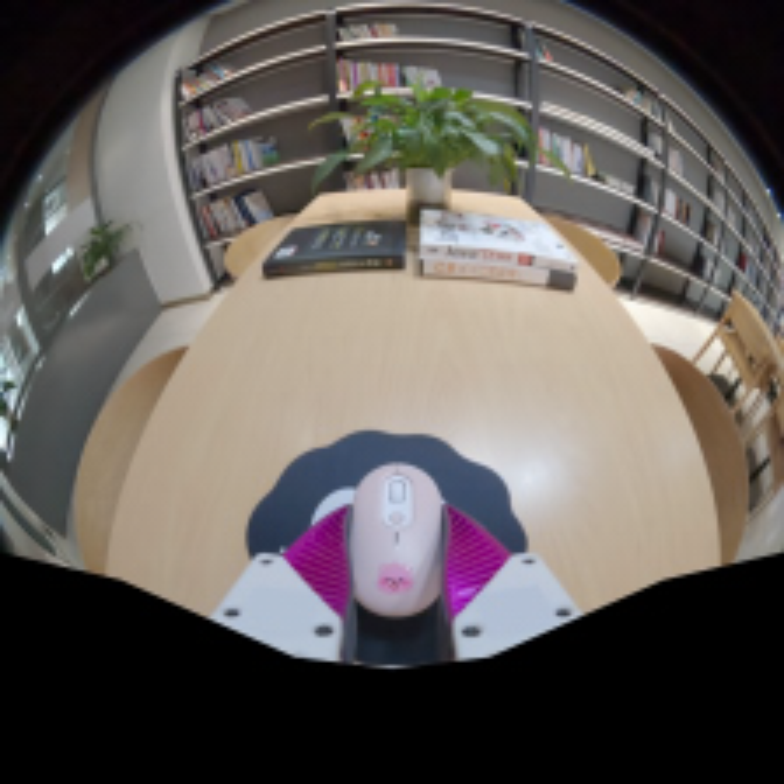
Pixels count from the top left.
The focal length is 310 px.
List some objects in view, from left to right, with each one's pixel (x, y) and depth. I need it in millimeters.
1. wooden chair: [253, 243]; 767 mm
2. white book: [253, 201]; 1623 mm
3. dark gray mouse pad: [285, 512]; 224 mm
4. black book: [355, 243]; 481 mm
5. white book: [432, 267]; 438 mm
6. white book: [442, 232]; 452 mm
7. wooden chair: [579, 239]; 725 mm

